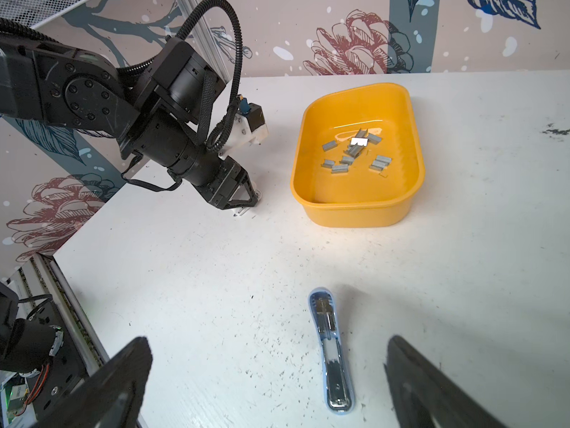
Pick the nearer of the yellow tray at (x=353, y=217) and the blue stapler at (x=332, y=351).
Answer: the blue stapler
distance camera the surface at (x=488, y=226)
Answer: approximately 30.0 centimeters
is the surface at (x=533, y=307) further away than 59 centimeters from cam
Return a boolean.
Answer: false
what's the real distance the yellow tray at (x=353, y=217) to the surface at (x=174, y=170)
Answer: approximately 23.6 centimeters
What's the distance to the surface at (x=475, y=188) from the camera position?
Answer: approximately 33.1 centimeters
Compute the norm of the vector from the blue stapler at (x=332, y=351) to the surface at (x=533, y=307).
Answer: approximately 19.4 centimeters
